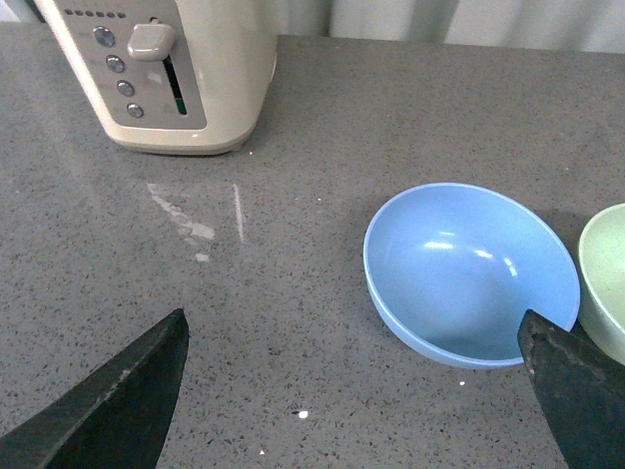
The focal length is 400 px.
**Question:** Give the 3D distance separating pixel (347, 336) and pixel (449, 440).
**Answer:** About 87 mm

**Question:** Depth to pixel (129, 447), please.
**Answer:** About 74 mm

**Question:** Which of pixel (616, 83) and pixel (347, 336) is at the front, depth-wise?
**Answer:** Pixel (347, 336)

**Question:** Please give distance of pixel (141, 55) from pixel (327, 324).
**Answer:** About 220 mm

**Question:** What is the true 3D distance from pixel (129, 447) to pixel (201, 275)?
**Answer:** About 237 mm

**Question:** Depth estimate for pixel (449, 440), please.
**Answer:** About 233 mm

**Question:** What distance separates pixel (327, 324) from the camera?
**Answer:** About 279 mm

